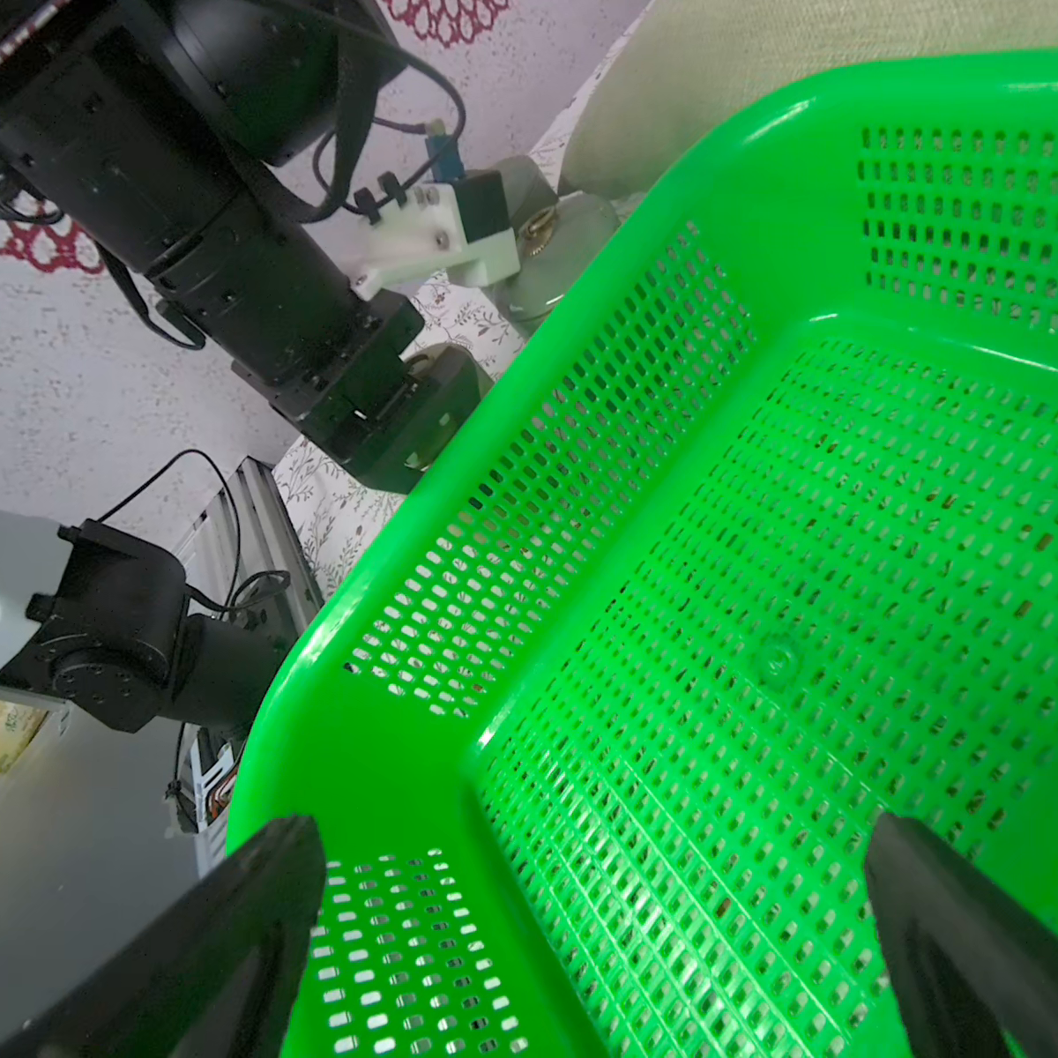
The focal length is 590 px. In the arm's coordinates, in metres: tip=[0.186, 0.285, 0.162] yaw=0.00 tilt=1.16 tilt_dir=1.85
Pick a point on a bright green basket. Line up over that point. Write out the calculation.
Bright green basket: at (938, 501)
Going straight down, the gripper lands at: (836, 916)
Error right in the image ~ 0.070 m
Error up in the image ~ 0.130 m
Image right, in the arm's axes = (cos(yaw), sin(yaw)) = (cos(0.00), sin(0.00)) = (1.000, 0.000)
Image up, in the arm's axes = (-sin(yaw), cos(yaw)) = (0.000, 1.000)
Move = error right * image right + error up * image up = 0.070 * (1.000, 0.000) + 0.130 * (0.000, 1.000) = (0.070, 0.130) m
Goal = tip + move = (0.186, 0.285) + (0.070, 0.130) = (0.256, 0.415) m
Distance to move = sqrt(0.070**2 + 0.130**2) = 0.148 m
Lined up before moving (within 0.02 m)? 0.148 >= 0.02, so no
